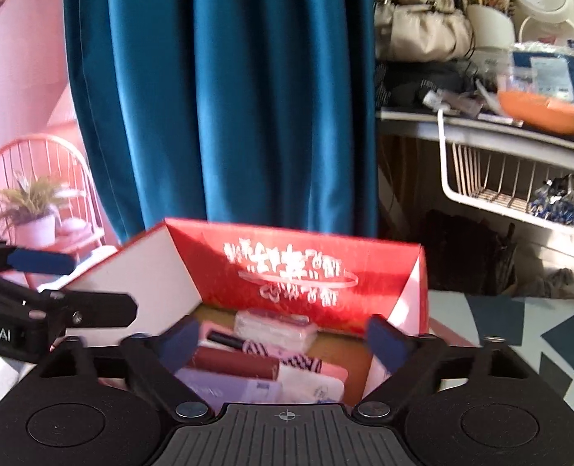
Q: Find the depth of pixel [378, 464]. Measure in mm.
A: 40 mm.
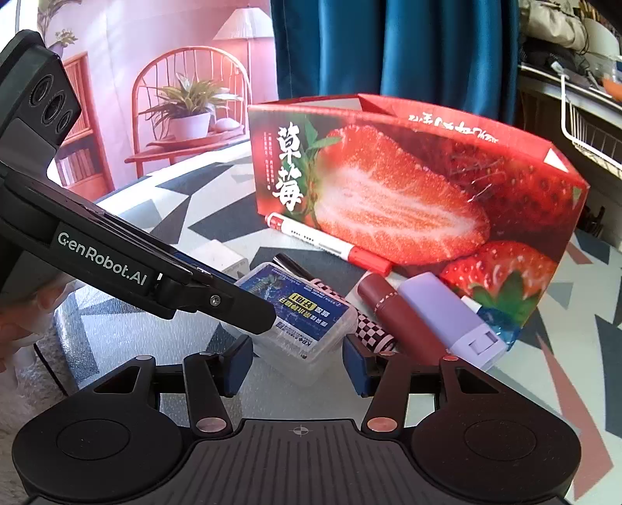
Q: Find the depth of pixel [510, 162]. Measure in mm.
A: 132 mm.
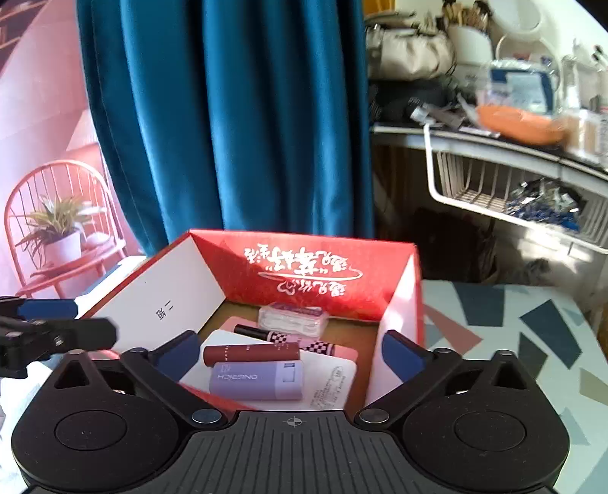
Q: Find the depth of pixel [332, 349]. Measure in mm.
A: 288 mm.
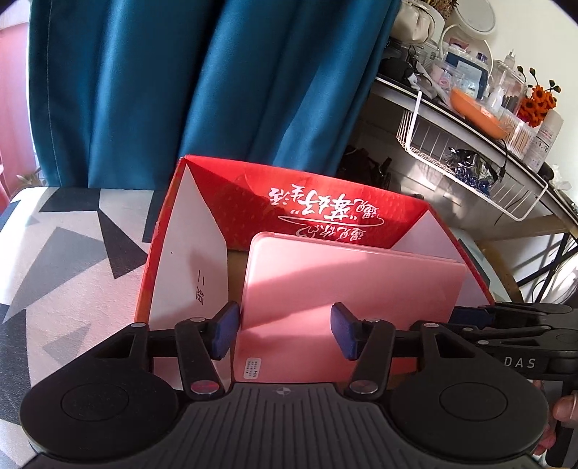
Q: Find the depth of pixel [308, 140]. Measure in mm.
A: 397 mm.
